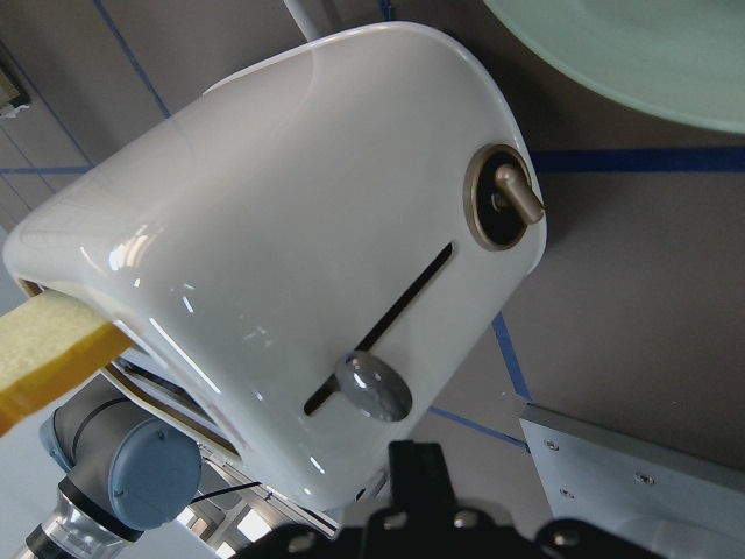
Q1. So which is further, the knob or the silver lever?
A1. the knob

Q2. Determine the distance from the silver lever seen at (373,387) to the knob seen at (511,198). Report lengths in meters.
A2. 0.090 m

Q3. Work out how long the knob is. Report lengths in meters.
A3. 0.038 m

